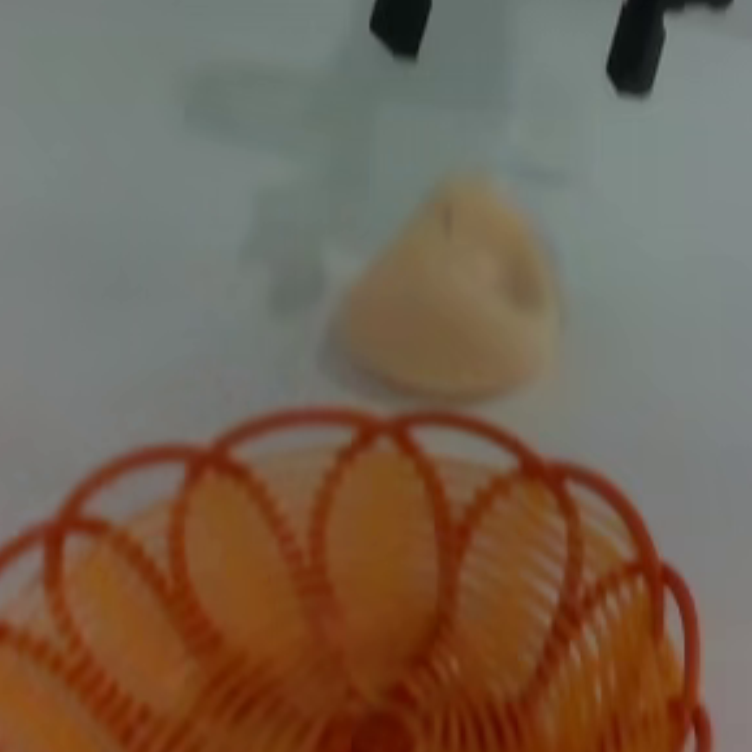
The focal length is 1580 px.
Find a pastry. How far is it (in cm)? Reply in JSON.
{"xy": [454, 297], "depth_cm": 40.7}
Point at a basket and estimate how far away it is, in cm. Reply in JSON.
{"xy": [329, 633], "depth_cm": 32.3}
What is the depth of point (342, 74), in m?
0.570
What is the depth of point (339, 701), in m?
0.314
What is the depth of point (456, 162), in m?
0.519
